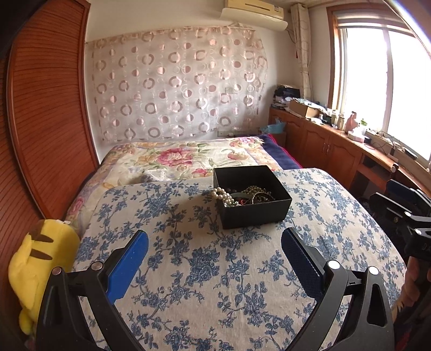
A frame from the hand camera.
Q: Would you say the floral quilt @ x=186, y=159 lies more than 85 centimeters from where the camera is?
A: Yes
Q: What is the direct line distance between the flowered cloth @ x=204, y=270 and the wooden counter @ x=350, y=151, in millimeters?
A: 1432 millimeters
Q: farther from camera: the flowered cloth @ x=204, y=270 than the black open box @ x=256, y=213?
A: No
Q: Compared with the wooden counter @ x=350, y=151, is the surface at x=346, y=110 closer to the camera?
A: No
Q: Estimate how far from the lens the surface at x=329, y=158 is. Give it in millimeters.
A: 1265 millimeters
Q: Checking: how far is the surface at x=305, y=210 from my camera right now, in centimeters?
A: 33.2 centimeters
